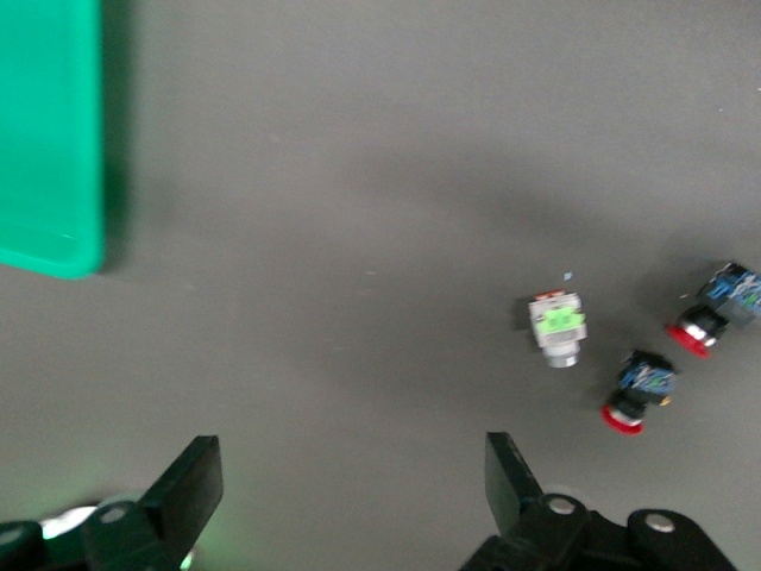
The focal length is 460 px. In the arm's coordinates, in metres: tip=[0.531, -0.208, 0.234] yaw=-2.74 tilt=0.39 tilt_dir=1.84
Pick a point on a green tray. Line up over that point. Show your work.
Green tray: pixel (51, 149)
Going straight down, the gripper lands at: (386, 231)
Error right in the picture ≈ -0.261 m
Error up in the picture ≈ 0.069 m
Picture right, in the arm's axes = (cos(yaw), sin(yaw)) = (cos(-2.74), sin(-2.74)) = (-0.920, -0.391)
Picture up, in the arm's axes = (-sin(yaw), cos(yaw)) = (0.391, -0.920)
Move = error right × picture right + error up × picture up = -0.261 × (-0.920, -0.391) + 0.069 × (0.391, -0.920) = (0.267, 0.039) m
New position = tip + move = (0.531, -0.208) + (0.267, 0.039) = (0.798, -0.169) m
Distance to move = √(0.267² + 0.039²) = 0.270 m
Lined up already (within 0.02 m)? 0.270 ≥ 0.02, so no
